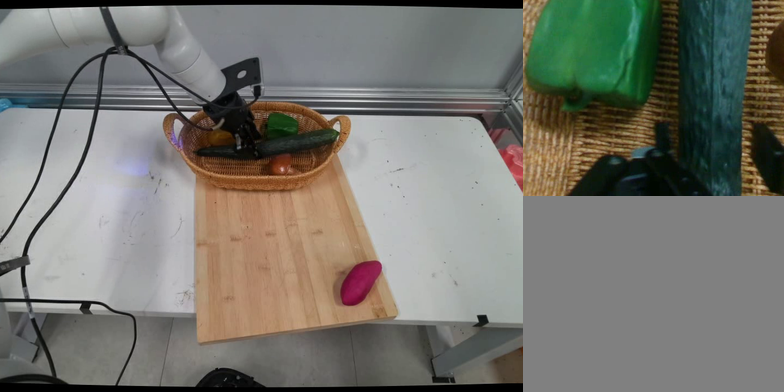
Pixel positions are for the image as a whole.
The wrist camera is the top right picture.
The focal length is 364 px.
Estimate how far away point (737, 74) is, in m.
0.18
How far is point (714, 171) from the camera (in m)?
0.18
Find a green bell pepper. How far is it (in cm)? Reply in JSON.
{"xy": [596, 41], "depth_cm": 20.5}
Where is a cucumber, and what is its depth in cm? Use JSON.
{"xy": [715, 51], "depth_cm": 18.1}
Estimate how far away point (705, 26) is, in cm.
18.2
